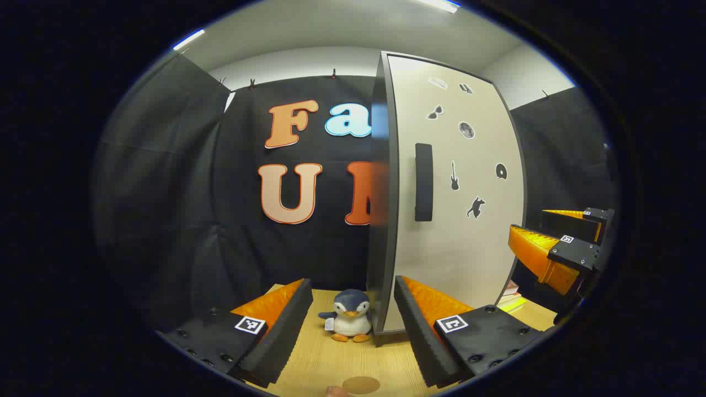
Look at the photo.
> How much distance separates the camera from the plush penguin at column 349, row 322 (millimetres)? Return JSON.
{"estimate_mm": 387}
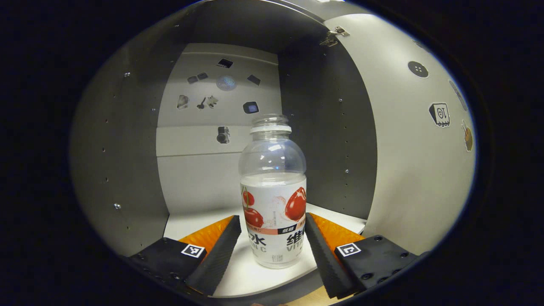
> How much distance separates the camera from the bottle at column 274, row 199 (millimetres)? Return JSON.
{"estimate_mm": 101}
